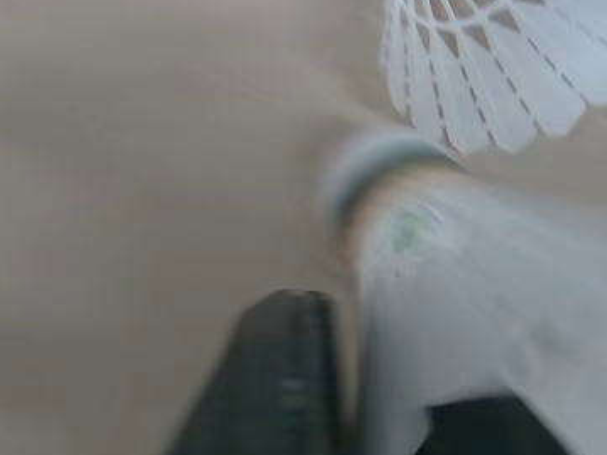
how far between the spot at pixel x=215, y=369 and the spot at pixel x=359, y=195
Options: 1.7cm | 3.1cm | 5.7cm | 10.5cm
5.7cm
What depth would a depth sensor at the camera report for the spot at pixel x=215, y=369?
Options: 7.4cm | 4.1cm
7.4cm
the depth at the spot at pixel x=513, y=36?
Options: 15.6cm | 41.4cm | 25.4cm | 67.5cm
15.6cm
